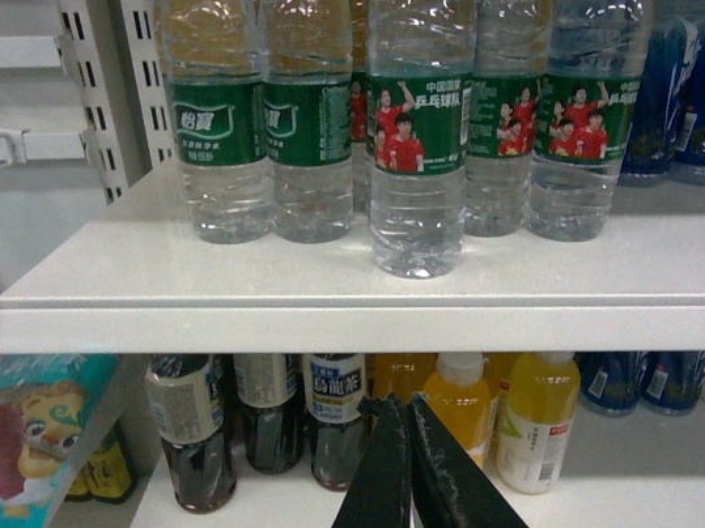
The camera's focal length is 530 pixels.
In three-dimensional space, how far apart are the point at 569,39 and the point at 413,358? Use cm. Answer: ~30.0 cm.
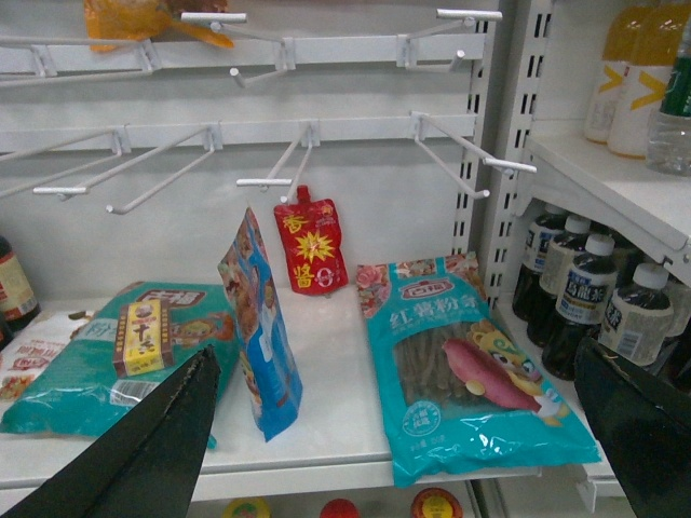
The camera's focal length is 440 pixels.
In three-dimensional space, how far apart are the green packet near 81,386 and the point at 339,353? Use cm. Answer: ~30.1 cm.
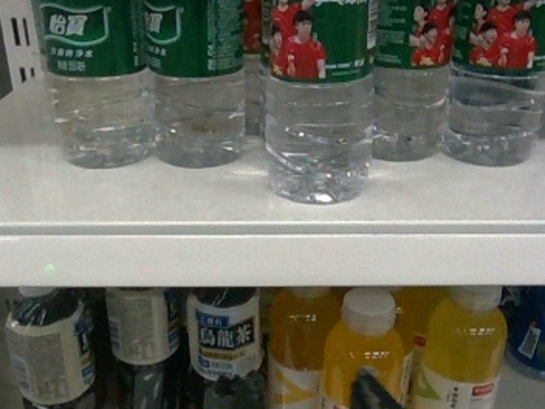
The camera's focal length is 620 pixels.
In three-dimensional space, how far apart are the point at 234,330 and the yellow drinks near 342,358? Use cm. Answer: ~8.9 cm.
